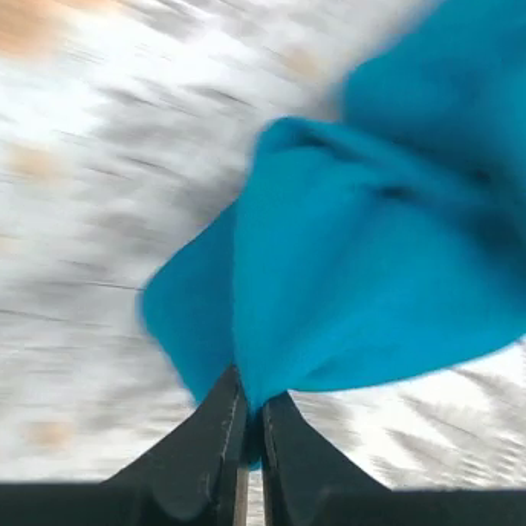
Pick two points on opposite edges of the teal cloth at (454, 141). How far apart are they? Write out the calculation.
Real size ~ 14.9 cm
Edges: (414, 28), (522, 333)
Apparent size = sqrt((522 - 414)**2 + (333 - 28)**2) = 324 px
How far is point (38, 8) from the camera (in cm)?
26.2
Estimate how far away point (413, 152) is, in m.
0.26
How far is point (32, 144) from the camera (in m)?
0.27
